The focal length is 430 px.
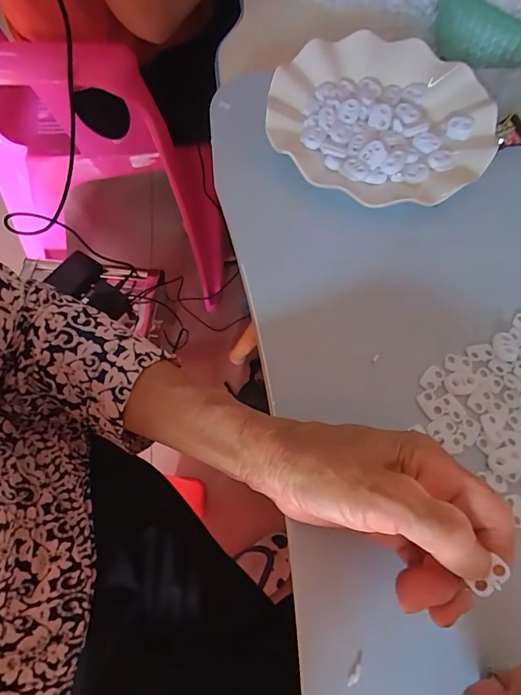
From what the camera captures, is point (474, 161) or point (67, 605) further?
point (474, 161)

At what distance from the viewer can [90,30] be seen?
560mm

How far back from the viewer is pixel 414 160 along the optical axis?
1.101 feet

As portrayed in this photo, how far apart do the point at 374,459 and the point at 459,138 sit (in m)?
0.294

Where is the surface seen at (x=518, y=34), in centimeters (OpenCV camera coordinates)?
(24.7, -30.0, 41.1)

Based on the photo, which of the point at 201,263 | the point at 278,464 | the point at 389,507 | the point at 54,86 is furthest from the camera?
the point at 201,263

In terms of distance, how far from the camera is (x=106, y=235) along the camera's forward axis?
144.0cm

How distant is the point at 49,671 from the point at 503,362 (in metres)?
0.357

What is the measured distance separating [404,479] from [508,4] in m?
0.508

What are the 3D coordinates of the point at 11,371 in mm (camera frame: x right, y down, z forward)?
(-165, 16, 285)

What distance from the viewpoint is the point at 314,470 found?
197 millimetres

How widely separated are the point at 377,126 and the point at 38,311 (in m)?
0.294

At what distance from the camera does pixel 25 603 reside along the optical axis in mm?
289

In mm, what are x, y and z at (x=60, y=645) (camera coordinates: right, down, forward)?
(-132, 196, 283)

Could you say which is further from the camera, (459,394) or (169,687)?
(169,687)

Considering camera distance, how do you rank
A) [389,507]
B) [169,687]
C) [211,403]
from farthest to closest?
[169,687]
[211,403]
[389,507]

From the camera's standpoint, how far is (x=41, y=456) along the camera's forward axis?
1.093 feet

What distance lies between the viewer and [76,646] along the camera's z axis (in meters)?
0.289

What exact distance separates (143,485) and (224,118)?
0.362m

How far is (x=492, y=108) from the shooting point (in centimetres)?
34.3

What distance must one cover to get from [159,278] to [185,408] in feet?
2.392

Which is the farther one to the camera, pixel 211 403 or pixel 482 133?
pixel 482 133

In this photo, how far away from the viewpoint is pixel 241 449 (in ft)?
0.744
